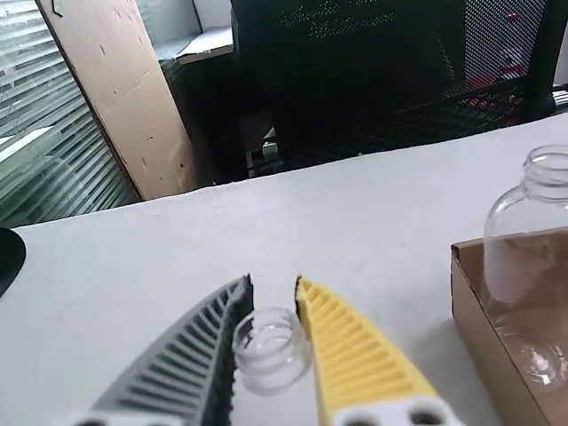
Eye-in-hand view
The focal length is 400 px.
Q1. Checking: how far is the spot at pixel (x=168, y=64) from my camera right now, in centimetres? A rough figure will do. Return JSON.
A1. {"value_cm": 117}

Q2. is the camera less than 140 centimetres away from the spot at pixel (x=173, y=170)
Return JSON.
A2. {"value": true}

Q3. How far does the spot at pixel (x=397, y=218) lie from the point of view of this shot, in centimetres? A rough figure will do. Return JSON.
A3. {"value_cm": 32}

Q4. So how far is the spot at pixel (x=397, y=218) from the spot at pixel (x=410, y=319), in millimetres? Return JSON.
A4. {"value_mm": 102}

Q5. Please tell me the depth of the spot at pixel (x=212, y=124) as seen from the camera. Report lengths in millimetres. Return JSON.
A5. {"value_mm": 1466}

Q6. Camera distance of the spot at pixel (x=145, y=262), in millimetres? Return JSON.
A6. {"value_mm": 329}

